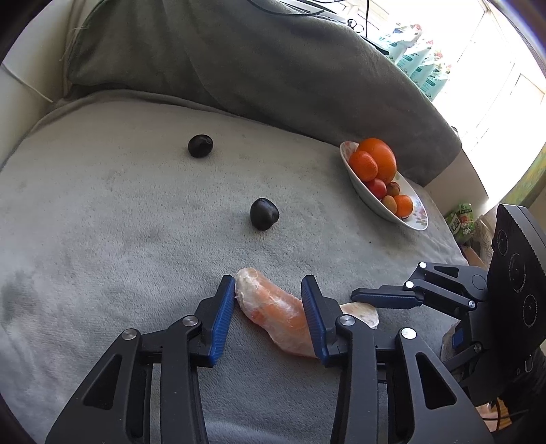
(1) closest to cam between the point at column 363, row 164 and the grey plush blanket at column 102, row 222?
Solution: It looks like the grey plush blanket at column 102, row 222 is nearer.
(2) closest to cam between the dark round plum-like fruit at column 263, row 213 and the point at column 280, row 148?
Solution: It looks like the dark round plum-like fruit at column 263, row 213 is nearer.
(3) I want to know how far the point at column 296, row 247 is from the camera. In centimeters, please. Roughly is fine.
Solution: Depth: 17 centimeters.
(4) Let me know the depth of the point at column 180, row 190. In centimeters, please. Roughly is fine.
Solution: It's about 16 centimeters away.
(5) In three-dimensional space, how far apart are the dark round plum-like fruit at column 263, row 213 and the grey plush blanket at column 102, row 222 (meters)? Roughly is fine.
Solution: ~0.12 meters
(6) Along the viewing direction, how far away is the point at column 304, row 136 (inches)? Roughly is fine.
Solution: It's about 12 inches away.
